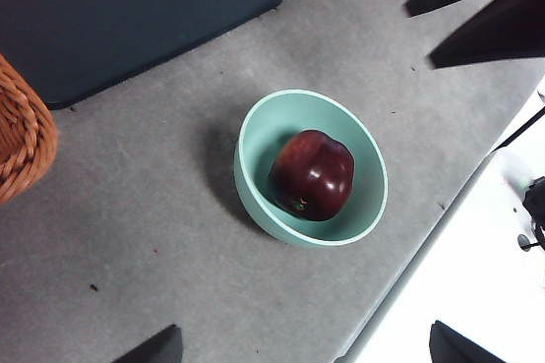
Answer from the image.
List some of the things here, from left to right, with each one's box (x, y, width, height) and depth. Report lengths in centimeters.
mint green bowl: [234, 90, 154, 157], 34.4 cm
dark red apple: [269, 130, 85, 91], 31.5 cm

